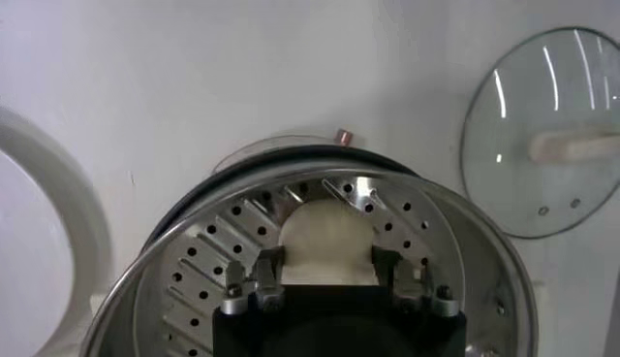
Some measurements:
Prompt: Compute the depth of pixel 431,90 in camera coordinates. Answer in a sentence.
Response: Looking through the camera, pixel 431,90 is about 0.396 m away.

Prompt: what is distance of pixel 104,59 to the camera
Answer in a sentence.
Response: The depth of pixel 104,59 is 0.322 m.

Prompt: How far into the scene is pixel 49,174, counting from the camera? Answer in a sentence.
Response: The picture puts pixel 49,174 at a depth of 0.336 m.

